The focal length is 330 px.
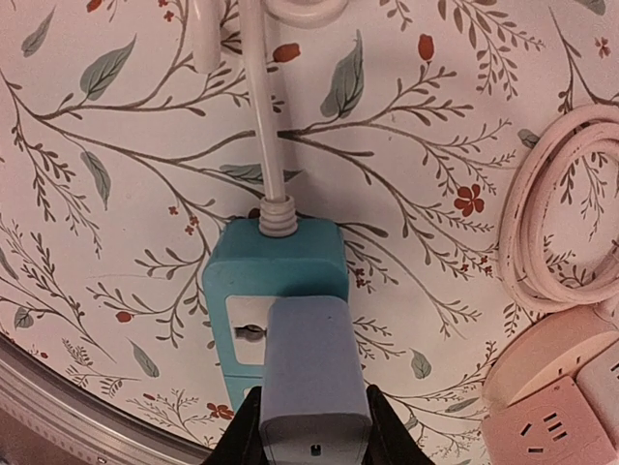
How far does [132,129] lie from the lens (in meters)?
0.112

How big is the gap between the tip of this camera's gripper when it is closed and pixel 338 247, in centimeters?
5.1

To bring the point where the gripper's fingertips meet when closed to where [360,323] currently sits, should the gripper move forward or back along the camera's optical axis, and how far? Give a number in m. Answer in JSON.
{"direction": "forward", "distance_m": 0.056}

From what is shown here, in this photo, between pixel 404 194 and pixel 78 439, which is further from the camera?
pixel 78 439

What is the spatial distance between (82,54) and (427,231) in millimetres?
160

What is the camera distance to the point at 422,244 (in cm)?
13.2

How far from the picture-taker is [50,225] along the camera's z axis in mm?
129

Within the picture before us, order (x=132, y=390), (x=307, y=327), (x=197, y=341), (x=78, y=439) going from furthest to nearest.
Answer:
(x=78, y=439), (x=132, y=390), (x=197, y=341), (x=307, y=327)

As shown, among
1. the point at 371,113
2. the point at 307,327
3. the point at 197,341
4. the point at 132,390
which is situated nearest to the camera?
the point at 307,327

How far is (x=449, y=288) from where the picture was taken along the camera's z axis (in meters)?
0.142

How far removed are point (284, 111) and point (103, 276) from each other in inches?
4.61

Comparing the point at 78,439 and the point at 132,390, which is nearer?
the point at 132,390

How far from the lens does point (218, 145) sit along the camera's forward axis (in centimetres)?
11.6

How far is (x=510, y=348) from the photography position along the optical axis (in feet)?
0.513

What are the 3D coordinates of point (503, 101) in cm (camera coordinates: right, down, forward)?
(7.5, -5.0, 10.7)

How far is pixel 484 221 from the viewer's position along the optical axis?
0.419ft

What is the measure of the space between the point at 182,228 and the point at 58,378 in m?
0.207

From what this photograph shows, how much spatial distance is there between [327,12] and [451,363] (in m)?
0.179

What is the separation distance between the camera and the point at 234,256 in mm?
103

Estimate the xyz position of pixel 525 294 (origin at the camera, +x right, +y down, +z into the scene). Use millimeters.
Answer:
(106, 32, 137)

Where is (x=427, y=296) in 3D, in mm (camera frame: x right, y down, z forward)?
(54, 30, 143)

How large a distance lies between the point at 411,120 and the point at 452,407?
180 mm

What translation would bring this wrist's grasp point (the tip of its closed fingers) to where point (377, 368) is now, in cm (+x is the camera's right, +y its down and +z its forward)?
(3.4, 2.1, 7.0)

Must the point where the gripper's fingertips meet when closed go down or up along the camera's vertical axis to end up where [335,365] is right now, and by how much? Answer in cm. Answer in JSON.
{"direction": "up", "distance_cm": 1.9}

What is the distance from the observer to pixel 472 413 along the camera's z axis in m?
0.187

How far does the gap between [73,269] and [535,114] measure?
227mm
